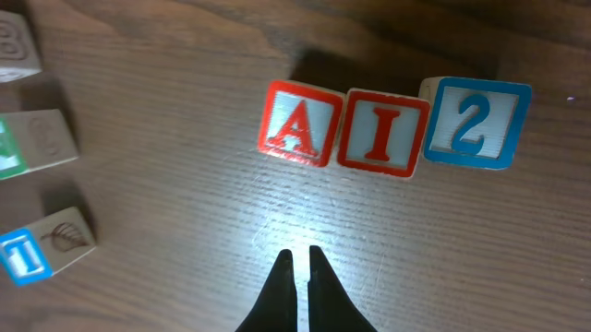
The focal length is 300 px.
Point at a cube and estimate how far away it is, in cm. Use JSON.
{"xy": [48, 244], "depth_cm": 16.4}
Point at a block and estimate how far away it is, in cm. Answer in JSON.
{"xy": [481, 106], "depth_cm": 10.1}
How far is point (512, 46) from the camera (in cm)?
12.0
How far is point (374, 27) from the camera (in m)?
0.129
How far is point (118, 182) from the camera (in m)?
0.175
